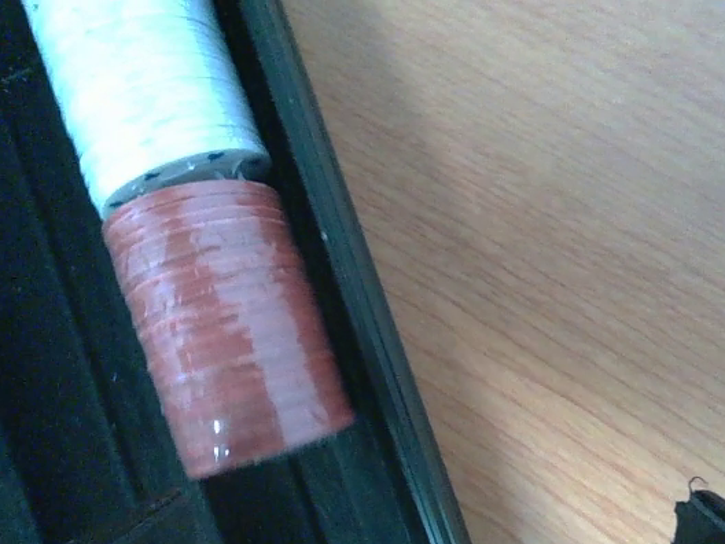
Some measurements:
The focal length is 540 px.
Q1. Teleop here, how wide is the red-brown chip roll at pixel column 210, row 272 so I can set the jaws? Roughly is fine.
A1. That'd be about 4 cm.

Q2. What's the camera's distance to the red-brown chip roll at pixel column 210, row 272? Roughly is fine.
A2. It's 10 cm away.

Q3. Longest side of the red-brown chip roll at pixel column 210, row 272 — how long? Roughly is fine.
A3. I'd say 6 cm.

